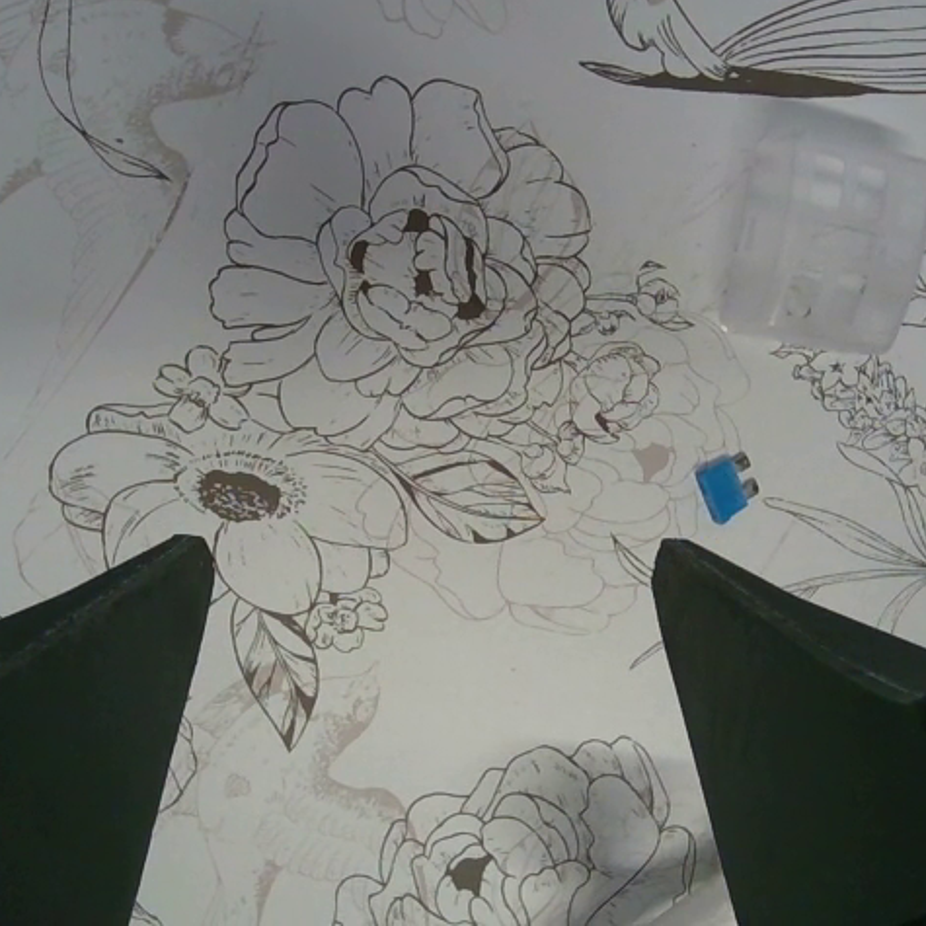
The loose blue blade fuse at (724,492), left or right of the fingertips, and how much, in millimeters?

100 mm right

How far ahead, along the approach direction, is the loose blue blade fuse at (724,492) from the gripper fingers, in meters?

0.071 m

